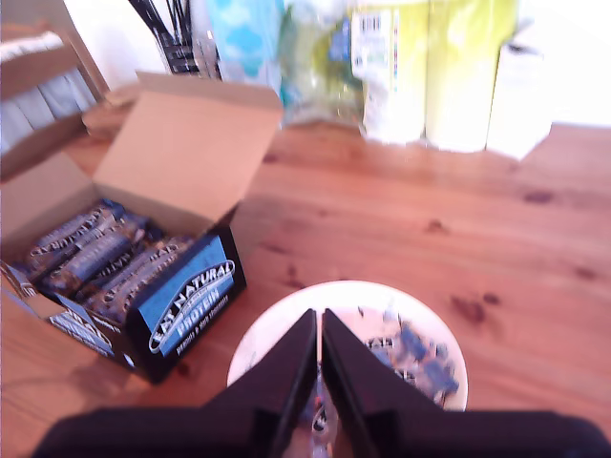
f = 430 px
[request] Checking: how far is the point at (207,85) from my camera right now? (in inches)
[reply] 20.1 inches
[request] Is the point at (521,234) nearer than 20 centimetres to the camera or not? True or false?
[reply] false
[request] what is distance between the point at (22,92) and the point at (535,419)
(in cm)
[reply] 102.7 centimetres
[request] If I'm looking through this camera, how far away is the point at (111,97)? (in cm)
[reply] 92.5 centimetres
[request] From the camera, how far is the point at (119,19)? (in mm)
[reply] 892 millimetres
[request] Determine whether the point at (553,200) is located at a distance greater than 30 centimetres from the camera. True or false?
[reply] true
